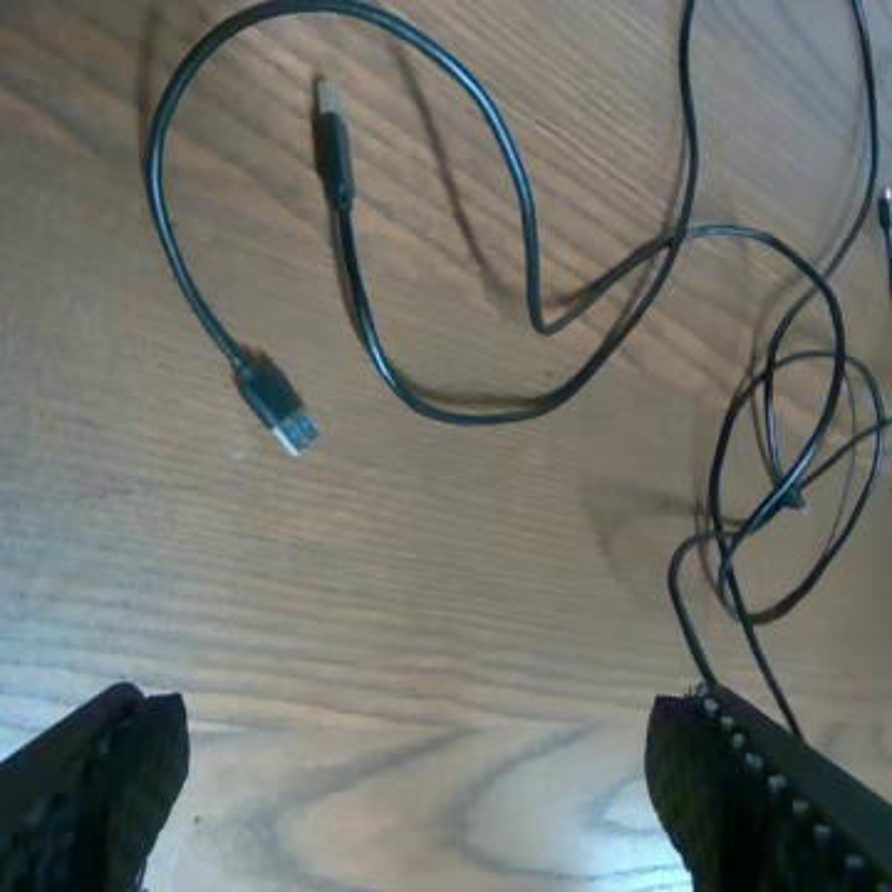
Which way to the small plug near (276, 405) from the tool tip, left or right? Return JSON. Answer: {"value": "left"}
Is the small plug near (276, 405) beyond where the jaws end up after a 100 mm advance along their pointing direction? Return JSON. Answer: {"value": true}
